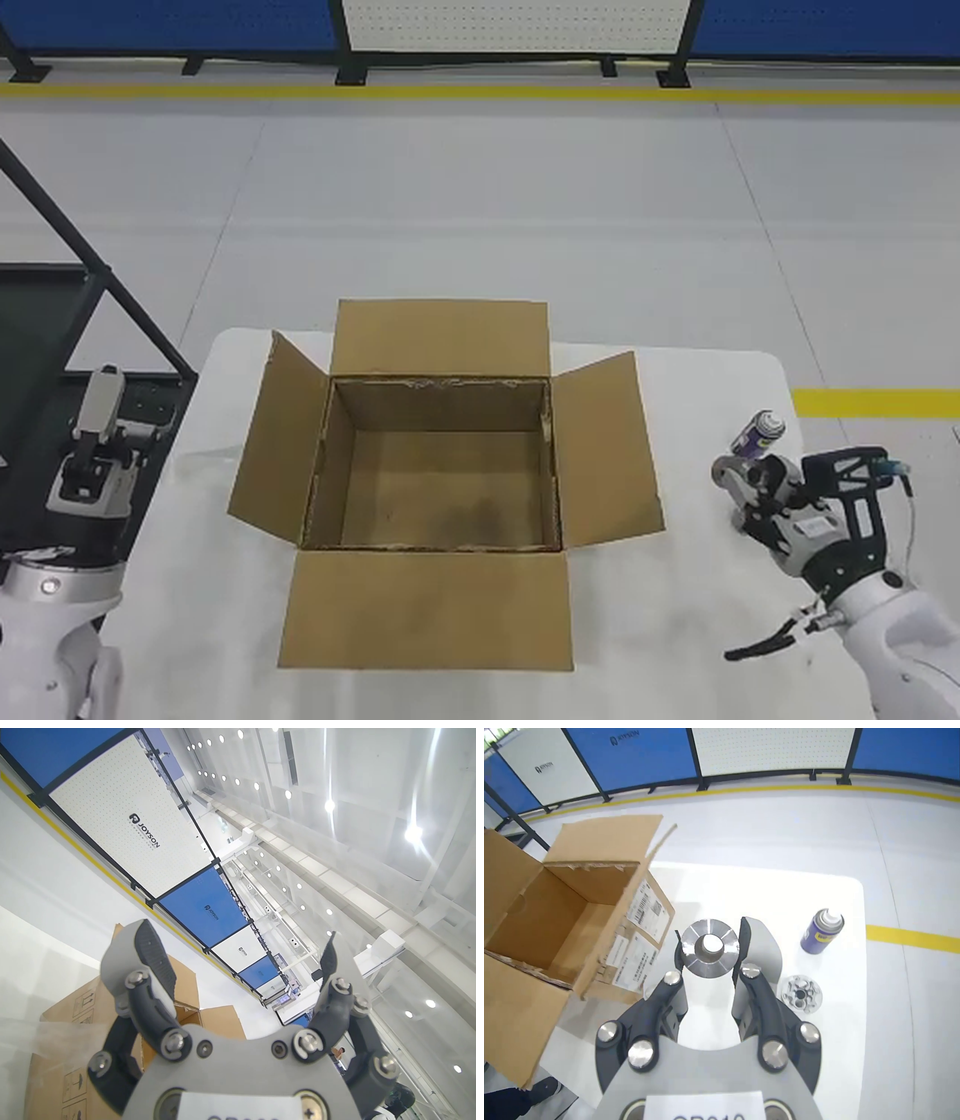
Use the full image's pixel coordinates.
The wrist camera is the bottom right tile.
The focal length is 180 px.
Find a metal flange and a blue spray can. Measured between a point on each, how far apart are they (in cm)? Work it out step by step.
Metal flange: at (801, 993), depth ~ 26.4 cm
Blue spray can: at (822, 931), depth ~ 27.1 cm
Gap in the image plane ~ 9.9 cm
Depth gap = 27.1 - 26.4 = 0.7 cm
Straight-line distance = sqrt(gap in the image plane**2 + depth gap**2) = sqrt(9.9**2 + 0.7**2) = 9.9 cm
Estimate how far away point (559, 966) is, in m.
0.443
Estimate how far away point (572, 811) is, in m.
2.561
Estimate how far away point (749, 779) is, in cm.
197.8
